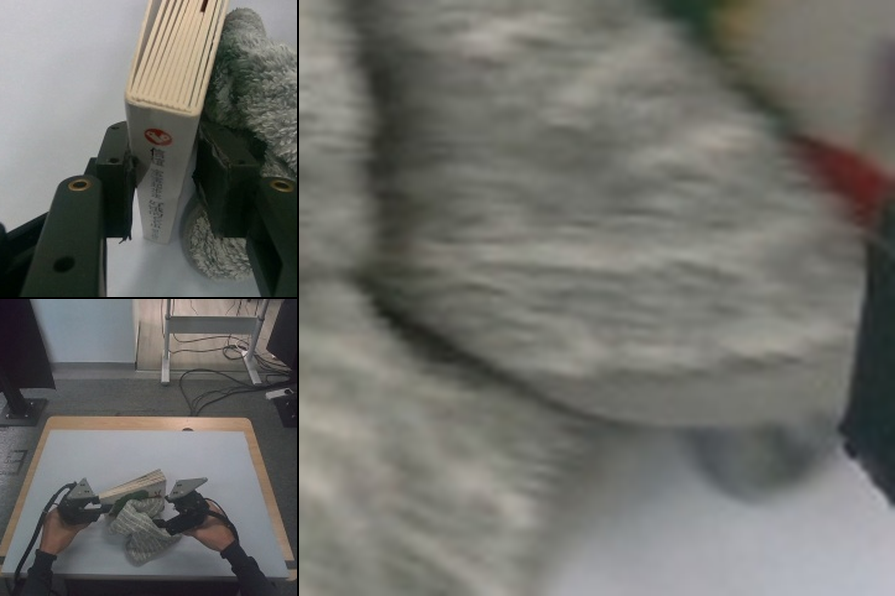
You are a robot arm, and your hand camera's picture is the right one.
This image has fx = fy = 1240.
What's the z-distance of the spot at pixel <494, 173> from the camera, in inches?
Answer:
6.5 in
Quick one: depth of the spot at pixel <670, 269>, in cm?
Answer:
17.0 cm
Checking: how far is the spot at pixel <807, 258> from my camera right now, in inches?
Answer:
6.8 in
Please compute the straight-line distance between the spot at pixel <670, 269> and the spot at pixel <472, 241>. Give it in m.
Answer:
0.027 m
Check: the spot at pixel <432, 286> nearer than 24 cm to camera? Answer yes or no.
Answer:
Yes
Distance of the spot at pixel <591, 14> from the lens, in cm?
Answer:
16.3 cm
